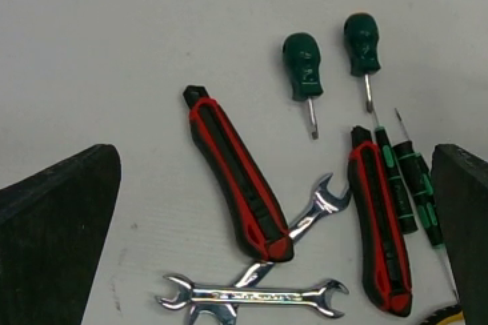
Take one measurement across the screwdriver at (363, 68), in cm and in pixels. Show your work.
Physical span ≈ 9.2 cm
Edges: (359, 13), (366, 110)
Span in pixels = √((366 - 359)² + (110 - 13)²) = 97 px
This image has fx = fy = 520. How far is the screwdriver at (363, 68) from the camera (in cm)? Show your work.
Depth = focal length × physical span / span in pixels = 520 × 9.2 / 97 = 49.3 cm
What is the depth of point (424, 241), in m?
0.456
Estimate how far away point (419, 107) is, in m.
0.513
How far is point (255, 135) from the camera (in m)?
0.442
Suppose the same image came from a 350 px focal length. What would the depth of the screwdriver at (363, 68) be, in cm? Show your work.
Depth = focal length × physical span / span in pixels = 350 × 9.2 / 97 = 33.2 cm
